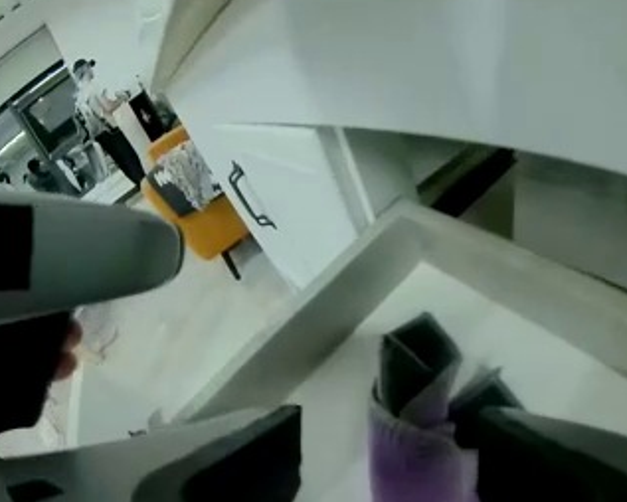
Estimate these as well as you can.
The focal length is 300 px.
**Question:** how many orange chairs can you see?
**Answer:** There is one orange chair in the background.

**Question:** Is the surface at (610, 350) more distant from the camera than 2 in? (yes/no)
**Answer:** Yes

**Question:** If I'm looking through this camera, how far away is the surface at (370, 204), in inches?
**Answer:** 8.5

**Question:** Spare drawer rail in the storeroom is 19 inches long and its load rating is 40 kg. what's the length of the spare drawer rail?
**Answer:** The spare drawer rail is 19 inches long.

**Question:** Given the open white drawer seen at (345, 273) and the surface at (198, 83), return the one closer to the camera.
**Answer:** open white drawer seen at (345, 273)

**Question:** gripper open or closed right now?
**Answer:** Open, jaws apart

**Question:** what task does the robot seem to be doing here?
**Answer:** It seems to be putting a purple and dark item into a drawer or taking it out.

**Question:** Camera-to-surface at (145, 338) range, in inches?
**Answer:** 53.4

